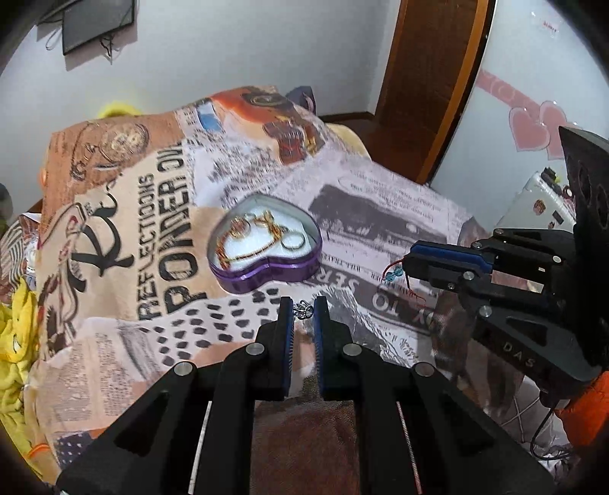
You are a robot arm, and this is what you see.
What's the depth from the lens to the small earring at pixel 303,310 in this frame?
Maybe 18.7 cm.
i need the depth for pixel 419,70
128.3 cm.
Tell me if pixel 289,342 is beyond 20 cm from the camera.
No.
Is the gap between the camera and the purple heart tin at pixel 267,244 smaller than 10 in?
Yes.
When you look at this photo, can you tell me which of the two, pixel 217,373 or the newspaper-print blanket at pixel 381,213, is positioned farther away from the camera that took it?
Looks like the newspaper-print blanket at pixel 381,213.
